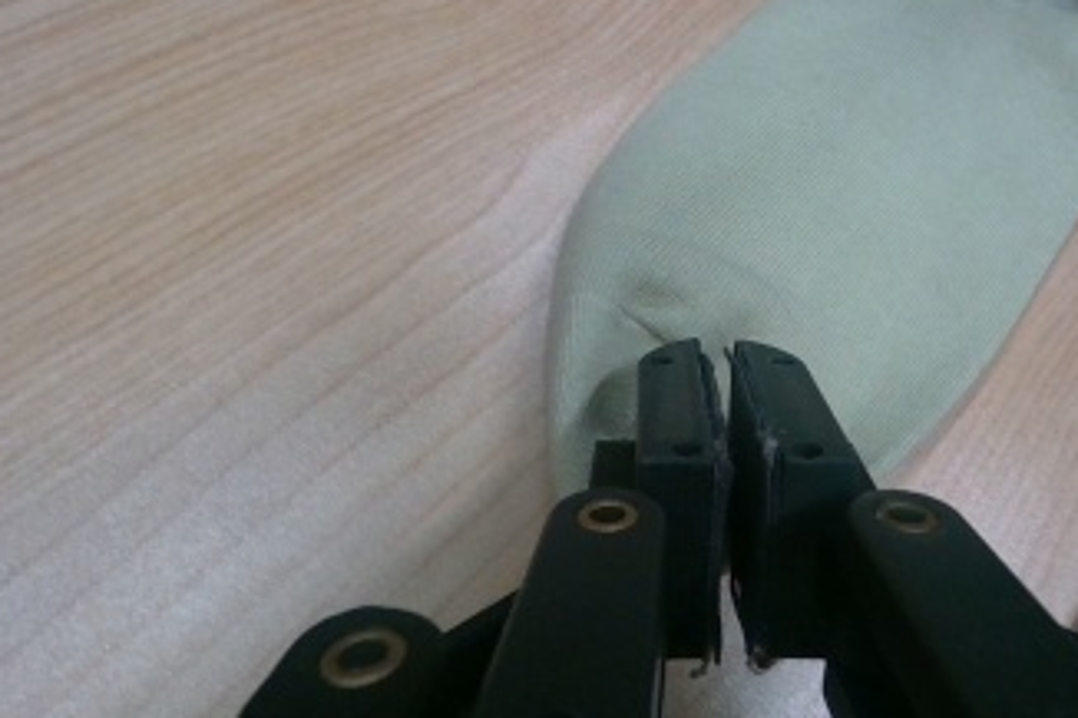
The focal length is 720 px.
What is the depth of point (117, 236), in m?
0.111
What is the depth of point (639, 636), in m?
0.055
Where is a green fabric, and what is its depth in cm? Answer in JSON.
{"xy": [834, 200], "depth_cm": 11.8}
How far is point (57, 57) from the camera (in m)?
0.121
